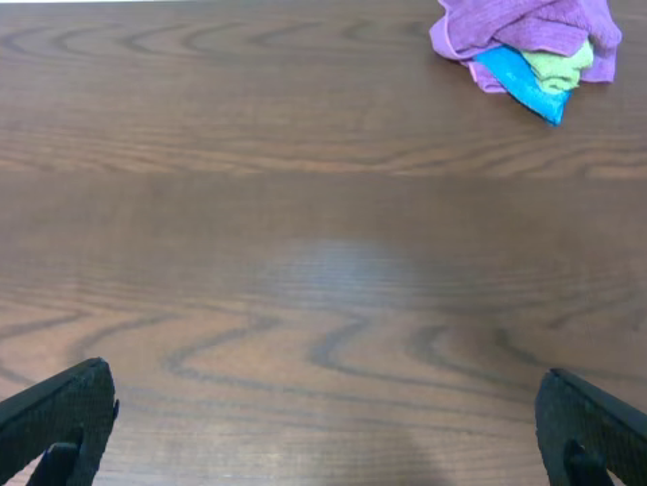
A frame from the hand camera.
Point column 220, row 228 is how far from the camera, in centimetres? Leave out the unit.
48.1
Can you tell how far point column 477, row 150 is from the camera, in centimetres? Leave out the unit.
51.8
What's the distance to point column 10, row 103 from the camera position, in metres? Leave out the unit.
0.593
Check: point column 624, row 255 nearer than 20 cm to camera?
no
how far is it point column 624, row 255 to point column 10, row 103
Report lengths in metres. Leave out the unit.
0.781
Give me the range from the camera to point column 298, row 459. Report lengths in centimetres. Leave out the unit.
36.8
